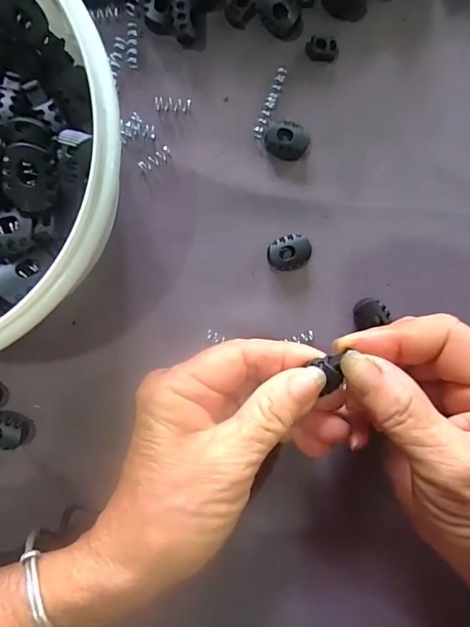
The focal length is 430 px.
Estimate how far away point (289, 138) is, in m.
0.211
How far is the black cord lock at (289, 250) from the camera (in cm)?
22.1
